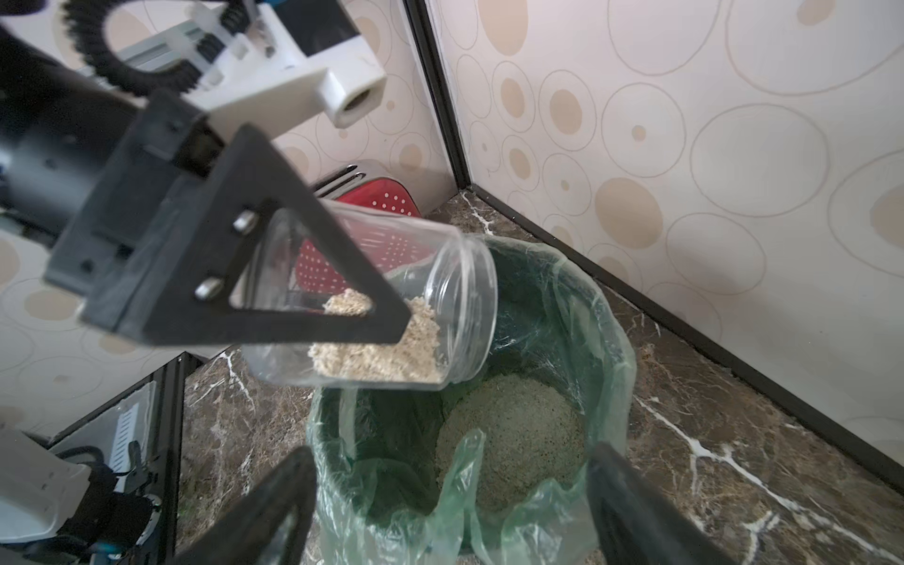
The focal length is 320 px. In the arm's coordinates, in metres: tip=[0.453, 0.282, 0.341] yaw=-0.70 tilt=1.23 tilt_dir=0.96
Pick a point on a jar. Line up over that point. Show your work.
Jar: pixel (396, 363)
Going straight down, the gripper lands at: (490, 509)
Error right in the picture ≈ -0.032 m
Error up in the picture ≈ 0.045 m
Picture right, in the arm's axes = (cos(yaw), sin(yaw)) = (cos(-0.70), sin(-0.70)) = (0.765, -0.644)
Picture up, in the arm's axes = (-sin(yaw), cos(yaw)) = (0.644, 0.765)
Move = error right × picture right + error up × picture up = -0.032 × (0.765, -0.644) + 0.045 × (0.644, 0.765) = (0.004, 0.055) m
Goal = tip + move = (0.453, 0.282) + (0.004, 0.055) = (0.457, 0.337) m
Length of the move = √(0.004² + 0.055²) = 0.055 m
Lined up to begin with (within 0.02 m)? 0.055 ≥ 0.02, so no
